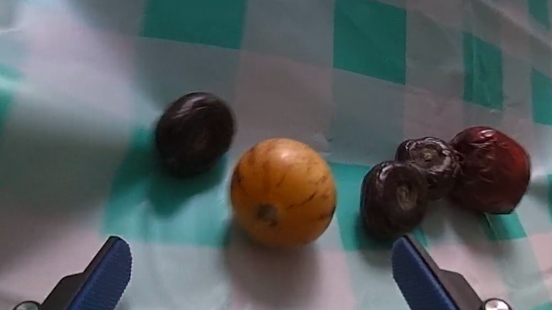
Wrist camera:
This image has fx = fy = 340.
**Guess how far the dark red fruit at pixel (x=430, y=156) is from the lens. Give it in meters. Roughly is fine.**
About 0.19 m from the camera.

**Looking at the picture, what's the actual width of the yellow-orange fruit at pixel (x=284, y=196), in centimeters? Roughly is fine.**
Probably around 4 cm.

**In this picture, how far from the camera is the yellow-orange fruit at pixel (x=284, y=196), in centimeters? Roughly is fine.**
It's 13 cm away.

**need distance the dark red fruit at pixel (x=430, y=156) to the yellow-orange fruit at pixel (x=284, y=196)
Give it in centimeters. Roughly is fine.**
Approximately 11 cm.

